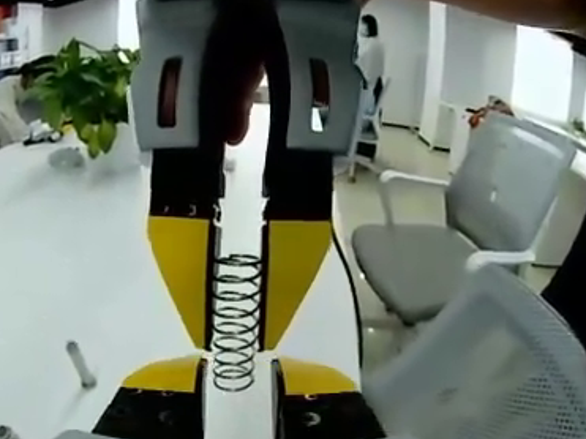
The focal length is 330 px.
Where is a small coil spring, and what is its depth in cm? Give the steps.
Pixel: (237, 281)
Edges: (213, 321), (257, 323)
Size in the image = √((257 − 213)² + (323 − 321)²) = 44 px
Physical size ≈ 1.5 cm
Depth = focal length × physical size ÷ size in the image = 330 × 1.5 ÷ 44 = 11.2 cm
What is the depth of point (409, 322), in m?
0.73
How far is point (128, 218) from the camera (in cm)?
57.7
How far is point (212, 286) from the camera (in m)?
0.11
